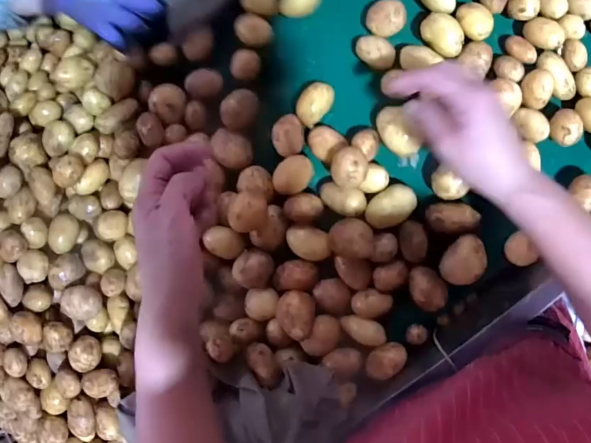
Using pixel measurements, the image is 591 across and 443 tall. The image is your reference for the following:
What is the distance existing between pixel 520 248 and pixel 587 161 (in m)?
0.135

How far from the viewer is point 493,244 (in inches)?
16.80

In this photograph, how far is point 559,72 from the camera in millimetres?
381

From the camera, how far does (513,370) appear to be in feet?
1.015

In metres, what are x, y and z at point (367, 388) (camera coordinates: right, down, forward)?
(0.079, 0.188, 0.459)

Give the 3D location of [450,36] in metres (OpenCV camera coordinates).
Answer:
(0.151, -0.193, 0.396)

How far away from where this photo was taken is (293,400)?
441 millimetres

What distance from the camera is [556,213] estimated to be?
0.286 meters

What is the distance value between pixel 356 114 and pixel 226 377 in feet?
1.031

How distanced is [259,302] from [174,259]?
0.600 ft

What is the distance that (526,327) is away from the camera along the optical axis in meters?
0.370

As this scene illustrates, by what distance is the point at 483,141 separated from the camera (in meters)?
0.303

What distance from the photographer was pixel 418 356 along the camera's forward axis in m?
0.449

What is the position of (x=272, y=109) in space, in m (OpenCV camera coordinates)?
(-0.027, -0.125, 0.474)

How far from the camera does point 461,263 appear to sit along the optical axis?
1.345ft
